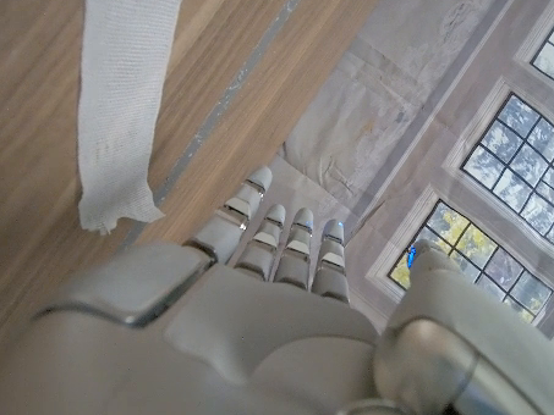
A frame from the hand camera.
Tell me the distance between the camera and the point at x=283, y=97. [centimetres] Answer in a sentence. Its depth is about 39.4 cm.
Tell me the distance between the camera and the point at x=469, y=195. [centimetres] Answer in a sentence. Its depth is about 47.4 cm.
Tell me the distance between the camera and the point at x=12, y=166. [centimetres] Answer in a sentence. Its depth is about 14.3 cm.
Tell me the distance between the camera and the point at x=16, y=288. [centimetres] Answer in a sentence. Its depth is about 18.5 cm.
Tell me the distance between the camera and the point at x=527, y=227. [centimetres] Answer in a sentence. Its depth is about 46.2 cm.
